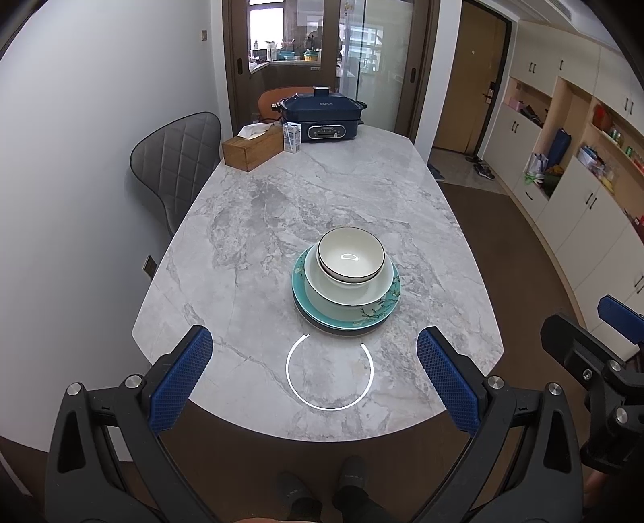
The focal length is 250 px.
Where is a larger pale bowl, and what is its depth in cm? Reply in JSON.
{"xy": [352, 255], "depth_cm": 43.2}
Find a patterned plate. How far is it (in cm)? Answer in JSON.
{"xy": [385, 305], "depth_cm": 44.0}
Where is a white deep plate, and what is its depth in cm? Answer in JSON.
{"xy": [370, 291], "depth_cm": 40.8}
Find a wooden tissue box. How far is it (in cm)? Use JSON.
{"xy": [242, 153], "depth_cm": 73.3}
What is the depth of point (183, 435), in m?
0.850
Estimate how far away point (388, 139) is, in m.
1.014
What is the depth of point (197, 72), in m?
1.184
